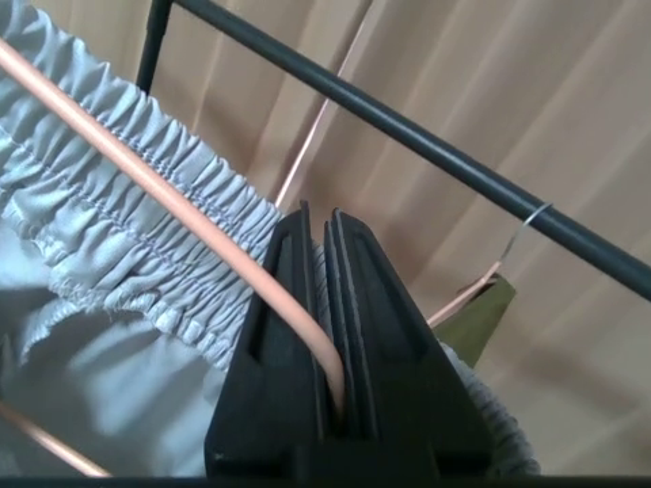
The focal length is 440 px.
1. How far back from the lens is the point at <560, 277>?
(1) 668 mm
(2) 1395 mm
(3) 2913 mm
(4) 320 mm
(1)
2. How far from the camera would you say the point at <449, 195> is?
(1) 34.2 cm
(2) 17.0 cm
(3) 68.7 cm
(3)
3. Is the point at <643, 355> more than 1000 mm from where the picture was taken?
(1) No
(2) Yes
(1)
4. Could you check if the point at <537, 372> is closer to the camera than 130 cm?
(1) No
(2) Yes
(2)
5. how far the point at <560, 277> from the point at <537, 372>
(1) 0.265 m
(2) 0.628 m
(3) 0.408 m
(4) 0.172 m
(4)
